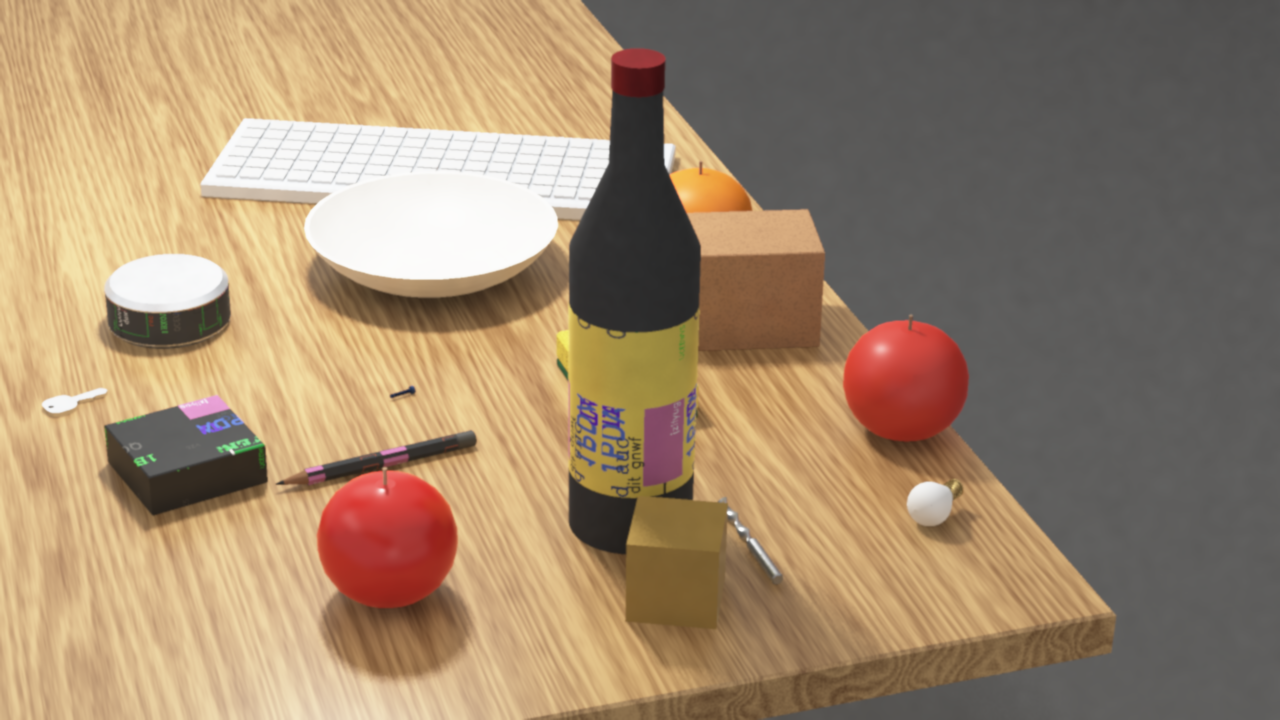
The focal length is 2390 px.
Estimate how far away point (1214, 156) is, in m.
3.789
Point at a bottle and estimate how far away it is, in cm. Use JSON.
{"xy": [632, 322], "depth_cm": 135.2}
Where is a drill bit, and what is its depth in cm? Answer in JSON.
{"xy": [754, 547], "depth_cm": 142.3}
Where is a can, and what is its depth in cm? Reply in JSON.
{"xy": [167, 301], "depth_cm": 163.0}
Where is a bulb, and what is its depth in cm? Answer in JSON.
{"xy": [933, 501], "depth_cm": 144.4}
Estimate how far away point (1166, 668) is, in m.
2.571
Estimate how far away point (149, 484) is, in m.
1.444
